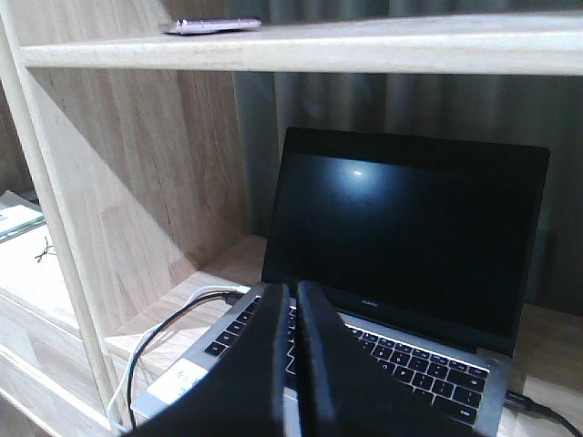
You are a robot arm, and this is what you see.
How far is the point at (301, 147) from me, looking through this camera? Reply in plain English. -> The distance from the camera to the point at (301, 147) is 59.2 cm.
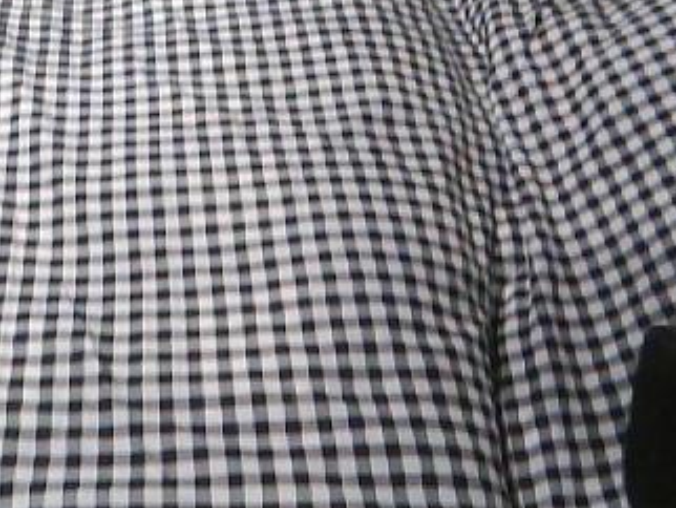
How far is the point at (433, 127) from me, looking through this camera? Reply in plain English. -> The distance from the camera to the point at (433, 127) is 93.8 cm.
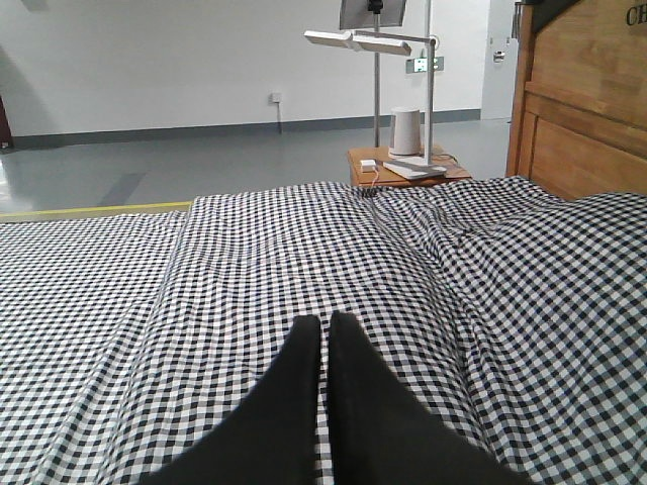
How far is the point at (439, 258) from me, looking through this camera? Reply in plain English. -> The distance from the camera to the point at (439, 258) is 105.4 cm.
